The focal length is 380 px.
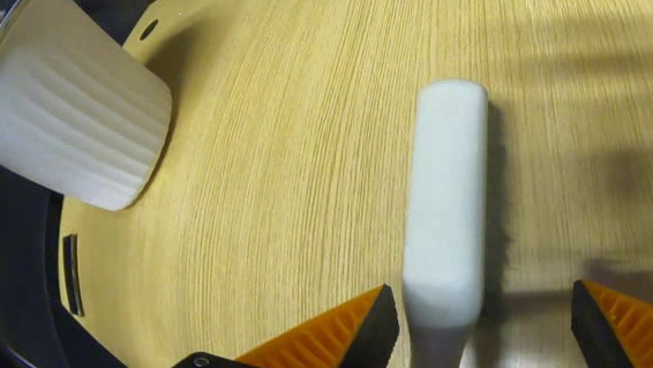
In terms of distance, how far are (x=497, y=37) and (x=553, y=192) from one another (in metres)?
0.117

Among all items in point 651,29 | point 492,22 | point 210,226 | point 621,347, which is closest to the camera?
point 621,347

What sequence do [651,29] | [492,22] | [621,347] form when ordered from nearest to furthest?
1. [621,347]
2. [651,29]
3. [492,22]

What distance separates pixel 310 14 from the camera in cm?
30.1

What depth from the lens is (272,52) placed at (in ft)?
1.008

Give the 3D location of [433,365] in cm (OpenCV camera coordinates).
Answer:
(3.5, 8.5, 13.1)

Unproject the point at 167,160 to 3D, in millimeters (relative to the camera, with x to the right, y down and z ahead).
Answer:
(-161, -19, 343)

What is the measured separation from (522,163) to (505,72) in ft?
0.214

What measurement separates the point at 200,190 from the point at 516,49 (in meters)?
0.265

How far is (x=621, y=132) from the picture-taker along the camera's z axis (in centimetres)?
13.8

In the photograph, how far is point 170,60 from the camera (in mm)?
432

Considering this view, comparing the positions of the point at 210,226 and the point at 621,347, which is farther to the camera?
the point at 210,226

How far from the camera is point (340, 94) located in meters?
0.244

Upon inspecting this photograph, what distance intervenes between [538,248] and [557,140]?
6.4 centimetres

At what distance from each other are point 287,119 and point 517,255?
0.604 ft

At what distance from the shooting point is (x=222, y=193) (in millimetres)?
280

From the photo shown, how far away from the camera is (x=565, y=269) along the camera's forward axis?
14.0cm

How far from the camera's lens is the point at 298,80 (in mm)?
274

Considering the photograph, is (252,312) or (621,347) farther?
(252,312)

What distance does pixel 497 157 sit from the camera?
0.570ft

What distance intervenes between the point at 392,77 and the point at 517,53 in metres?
0.081

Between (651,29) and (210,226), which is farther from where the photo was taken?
(210,226)

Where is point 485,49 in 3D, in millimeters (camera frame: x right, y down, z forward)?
(93, -94, 195)
